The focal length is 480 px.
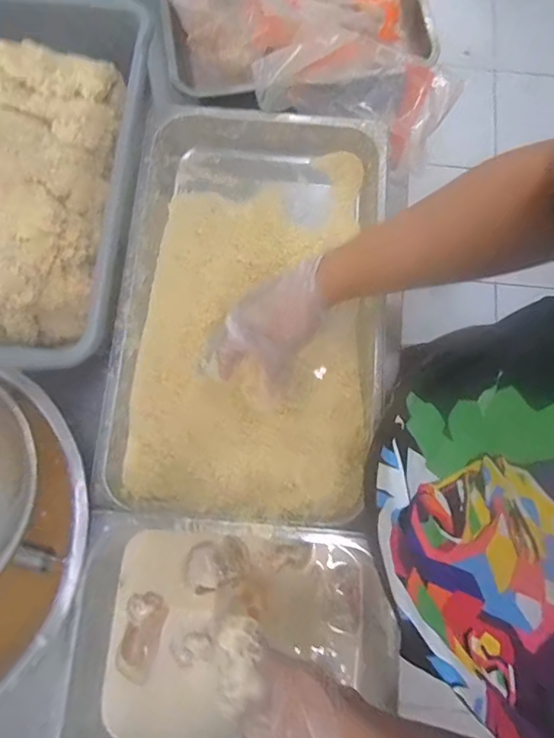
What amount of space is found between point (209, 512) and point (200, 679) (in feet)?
0.592

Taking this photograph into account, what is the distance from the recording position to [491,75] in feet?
5.224

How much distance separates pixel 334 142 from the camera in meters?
0.631

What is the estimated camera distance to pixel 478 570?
0.966 feet

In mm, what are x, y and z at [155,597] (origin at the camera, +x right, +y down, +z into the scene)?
(-137, 254, 573)

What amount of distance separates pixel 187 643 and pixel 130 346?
1.105 ft

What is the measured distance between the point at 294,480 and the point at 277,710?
208 mm

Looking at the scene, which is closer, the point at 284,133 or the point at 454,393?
the point at 454,393

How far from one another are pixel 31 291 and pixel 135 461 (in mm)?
231

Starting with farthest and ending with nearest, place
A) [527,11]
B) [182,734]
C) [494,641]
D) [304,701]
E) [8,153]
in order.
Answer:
1. [527,11]
2. [182,734]
3. [8,153]
4. [304,701]
5. [494,641]

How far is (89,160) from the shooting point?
53.0 cm

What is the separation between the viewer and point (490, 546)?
0.287 meters

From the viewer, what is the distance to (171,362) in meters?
0.626

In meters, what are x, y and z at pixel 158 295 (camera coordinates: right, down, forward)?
(-0.159, -0.101, 0.642)

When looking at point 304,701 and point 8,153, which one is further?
point 8,153

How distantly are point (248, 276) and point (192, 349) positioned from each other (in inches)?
4.80

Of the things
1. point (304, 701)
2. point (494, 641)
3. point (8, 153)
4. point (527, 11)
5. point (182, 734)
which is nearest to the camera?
point (494, 641)

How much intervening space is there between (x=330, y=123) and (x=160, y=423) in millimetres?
450

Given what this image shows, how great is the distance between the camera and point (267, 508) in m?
0.563

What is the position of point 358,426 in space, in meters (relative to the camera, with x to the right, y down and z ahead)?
(0.099, 0.066, 0.582)

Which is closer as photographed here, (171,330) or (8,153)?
(8,153)

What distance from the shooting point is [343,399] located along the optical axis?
1.968 ft

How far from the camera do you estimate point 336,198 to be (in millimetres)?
658
